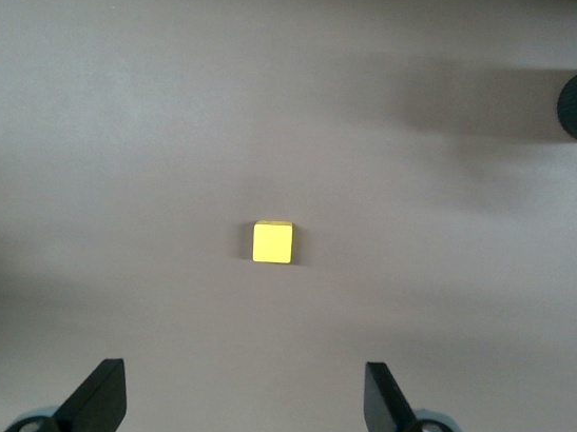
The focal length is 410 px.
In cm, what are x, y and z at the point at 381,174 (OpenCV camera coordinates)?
(12.8, -5.8, 57.3)

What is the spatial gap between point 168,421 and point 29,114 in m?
0.500

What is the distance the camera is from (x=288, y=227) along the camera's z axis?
0.532 m

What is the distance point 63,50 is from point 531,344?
785mm

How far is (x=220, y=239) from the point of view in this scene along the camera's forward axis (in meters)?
0.584

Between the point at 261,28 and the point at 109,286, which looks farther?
the point at 109,286

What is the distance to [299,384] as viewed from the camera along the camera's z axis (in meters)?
0.603

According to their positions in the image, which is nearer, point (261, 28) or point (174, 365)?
point (261, 28)

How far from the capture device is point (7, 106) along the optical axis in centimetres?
56.8

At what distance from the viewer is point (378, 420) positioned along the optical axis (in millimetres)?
131

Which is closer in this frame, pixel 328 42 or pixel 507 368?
pixel 328 42

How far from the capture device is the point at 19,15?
55.5cm

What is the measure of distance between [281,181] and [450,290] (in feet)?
0.944

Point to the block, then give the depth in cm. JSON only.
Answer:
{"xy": [274, 242], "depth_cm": 53.3}

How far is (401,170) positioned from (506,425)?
0.412 m

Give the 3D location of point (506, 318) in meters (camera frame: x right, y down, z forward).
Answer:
(0.313, 0.148, 0.590)

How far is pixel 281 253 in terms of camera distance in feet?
1.753

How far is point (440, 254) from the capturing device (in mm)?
582
